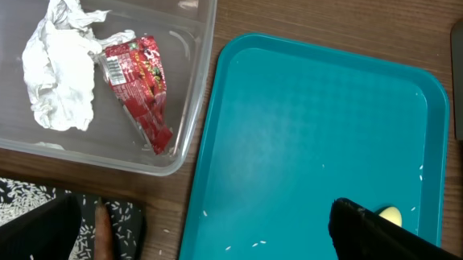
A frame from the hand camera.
<question>how far from the red wrapper at x=134, y=72 are the gripper tips right now
Options: 23.7 centimeters | 12.8 centimeters</question>
<answer>23.7 centimeters</answer>
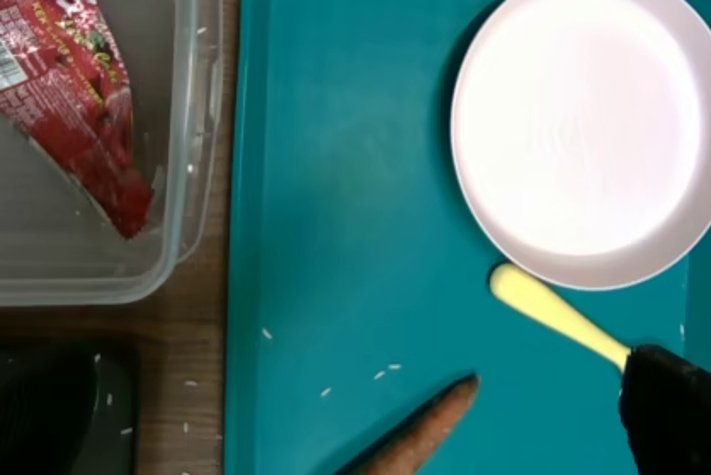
<question>how far from the yellow spoon at x=519, y=288 are the gripper tips right now
Options: 10.0 centimeters | 24.9 centimeters | 15.7 centimeters | 6.3 centimeters</question>
<answer>24.9 centimeters</answer>
